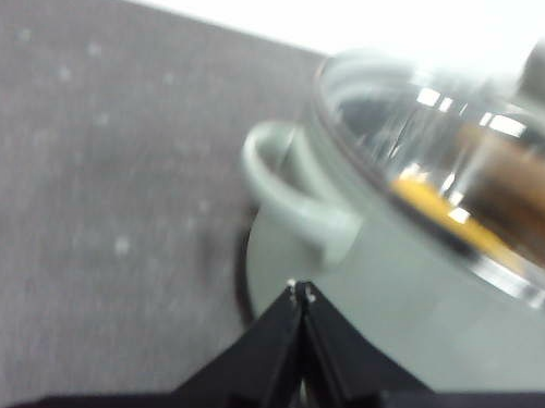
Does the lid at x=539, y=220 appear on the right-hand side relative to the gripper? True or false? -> True
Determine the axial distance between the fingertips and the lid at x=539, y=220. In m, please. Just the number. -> 0.204
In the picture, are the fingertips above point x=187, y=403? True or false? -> True
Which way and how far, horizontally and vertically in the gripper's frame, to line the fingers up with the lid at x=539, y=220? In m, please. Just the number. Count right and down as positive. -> (0.165, 0.063)
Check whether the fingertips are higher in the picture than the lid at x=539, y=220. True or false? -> False
